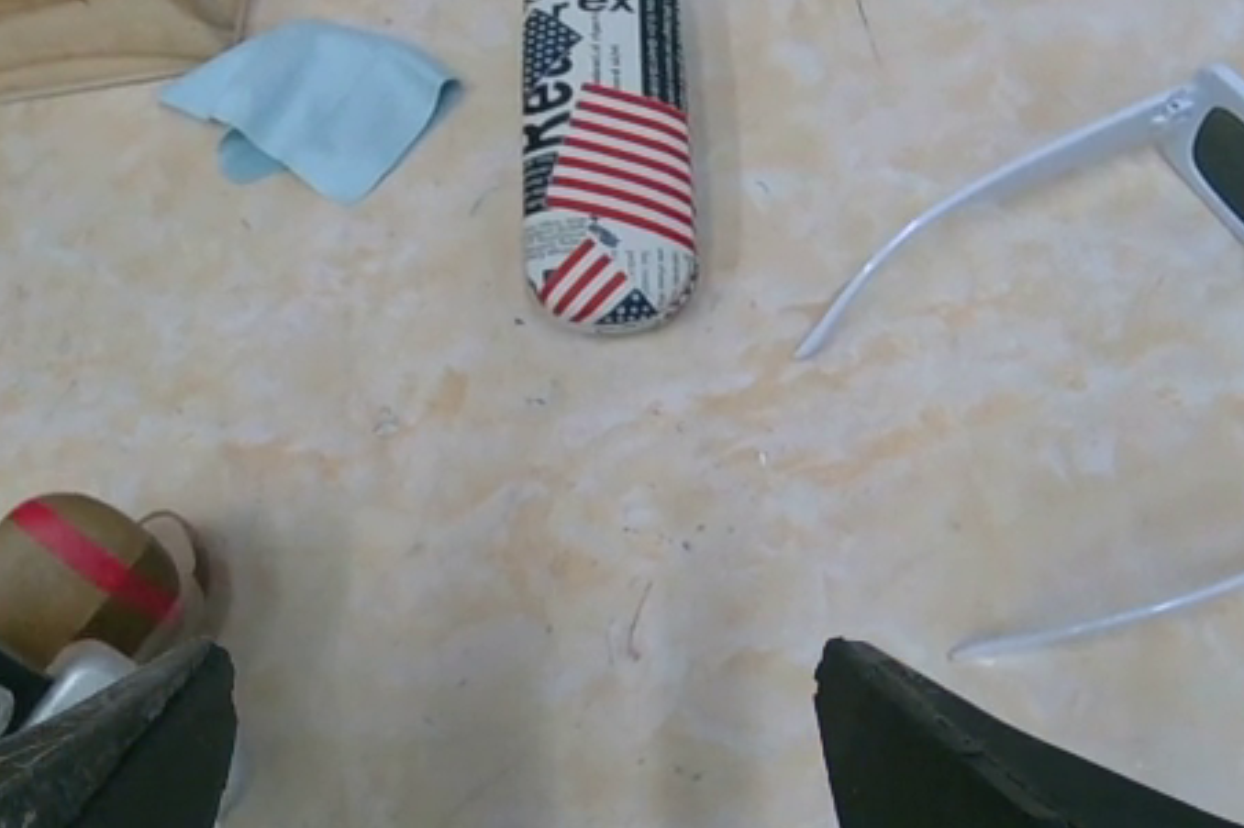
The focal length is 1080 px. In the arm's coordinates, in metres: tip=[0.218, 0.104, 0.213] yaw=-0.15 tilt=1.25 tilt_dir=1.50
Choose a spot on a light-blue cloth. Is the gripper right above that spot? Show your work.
Light-blue cloth: at (323, 103)
Where the gripper would land: (688, 809)
Offset right in the image ≈ -0.137 m
Offset up in the image ≈ 0.287 m
Image right, in the arm's axes = (cos(yaw), sin(yaw)) = (cos(-0.15), sin(-0.15)) = (0.989, -0.149)
Image up, in the arm's axes = (-sin(yaw), cos(yaw)) = (0.149, 0.989)
Move = offset right × image right + offset up × image up = -0.137 × (0.989, -0.149) + 0.287 × (0.149, 0.989) = (-0.093, 0.304) m
Goal = tip + move = (0.218, 0.104) + (-0.093, 0.304) = (0.125, 0.408) m
Length of the move = √((-0.093)² + 0.304²) = 0.318 m
Lined up (within 0.02 m)? 0.318 ≥ 0.02, so no
